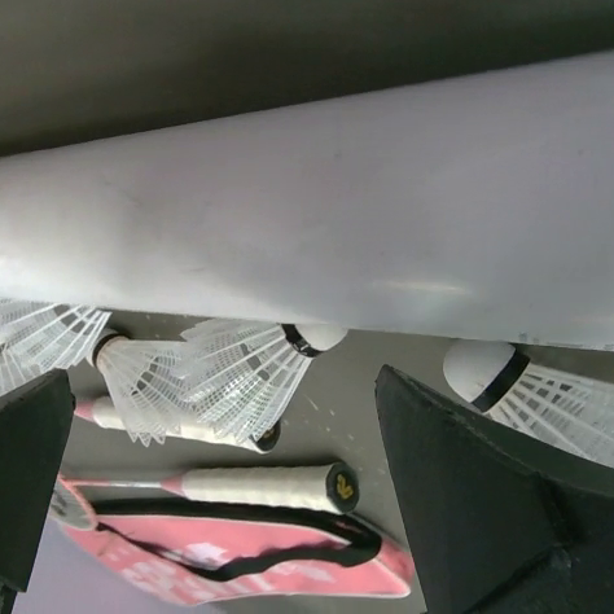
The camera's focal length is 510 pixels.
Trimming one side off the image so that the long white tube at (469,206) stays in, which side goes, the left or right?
left
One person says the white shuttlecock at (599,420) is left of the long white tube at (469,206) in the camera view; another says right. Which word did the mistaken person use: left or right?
left
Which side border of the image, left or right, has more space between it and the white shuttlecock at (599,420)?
left
